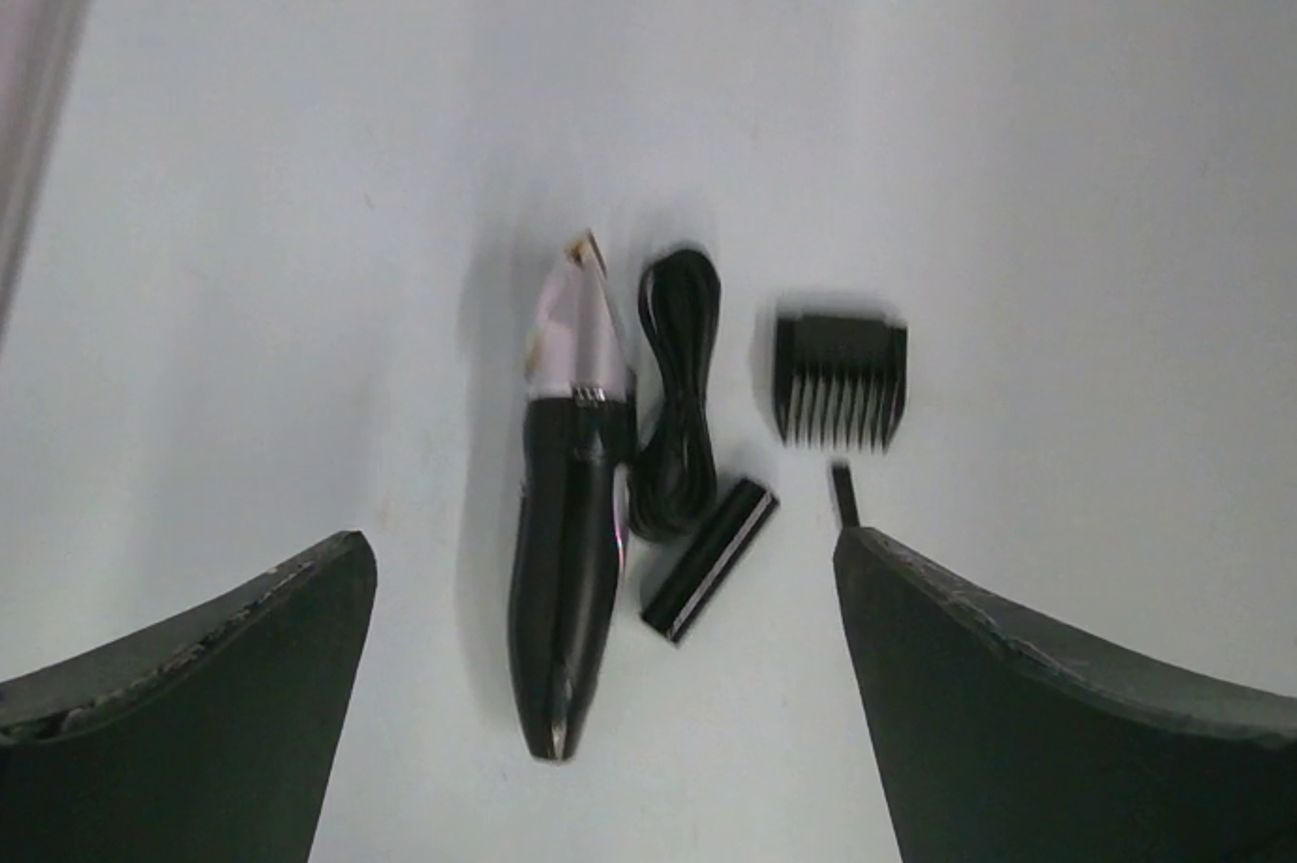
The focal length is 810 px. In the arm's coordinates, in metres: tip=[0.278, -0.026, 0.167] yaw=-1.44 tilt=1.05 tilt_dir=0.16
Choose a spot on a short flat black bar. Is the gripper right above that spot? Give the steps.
Short flat black bar: pixel (710, 560)
Spot straight below the gripper: (621, 572)
Error right in the image ≈ 0.032 m
Error up in the image ≈ 0.005 m
Image right, in the arm's axes = (cos(yaw), sin(yaw)) = (cos(-1.44), sin(-1.44)) = (0.130, -0.991)
Image up, in the arm's axes = (-sin(yaw), cos(yaw)) = (0.991, 0.130)
Move = error right × image right + error up × image up = 0.032 × (0.130, -0.991) + 0.005 × (0.991, 0.130) = (0.009, -0.031) m
Target = tip + move = (0.278, -0.026) + (0.009, -0.031) = (0.287, -0.057) m
Distance to move = √(0.009² + (-0.031)²) = 0.032 m
Lined up (within 0.02 m)? 0.032 ≥ 0.02, so no
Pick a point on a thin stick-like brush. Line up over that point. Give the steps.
Thin stick-like brush: pixel (843, 492)
Spot straight below the gripper: (621, 572)
Error right in the image ≈ 0.084 m
Error up in the image ≈ 0.030 m
Image right, in the arm's axes = (cos(yaw), sin(yaw)) = (cos(-1.44), sin(-1.44)) = (0.130, -0.991)
Image up, in the arm's axes = (-sin(yaw), cos(yaw)) = (0.991, 0.130)
Move = error right × image right + error up × image up = 0.084 × (0.130, -0.991) + 0.030 × (0.991, 0.130) = (0.041, -0.079) m
Target = tip + move = (0.278, -0.026) + (0.041, -0.079) = (0.319, -0.105) m
Distance to move = √(0.041² + (-0.079)²) = 0.089 m
Lined up to begin with (within 0.02 m)? 0.089 ≥ 0.02, so no
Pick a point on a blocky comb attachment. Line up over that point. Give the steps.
Blocky comb attachment: pixel (838, 381)
Spot straight below the gripper: (621, 572)
Error right in the image ≈ 0.081 m
Error up in the image ≈ 0.071 m
Image right, in the arm's axes = (cos(yaw), sin(yaw)) = (cos(-1.44), sin(-1.44)) = (0.130, -0.991)
Image up, in the arm's axes = (-sin(yaw), cos(yaw)) = (0.991, 0.130)
Move = error right × image right + error up × image up = 0.081 × (0.130, -0.991) + 0.071 × (0.991, 0.130) = (0.081, -0.071) m
Target = tip + move = (0.278, -0.026) + (0.081, -0.071) = (0.359, -0.097) m
Distance to move = √(0.081² + (-0.071)²) = 0.108 m
Lined up to begin with (within 0.02 m)? 0.108 ≥ 0.02, so no
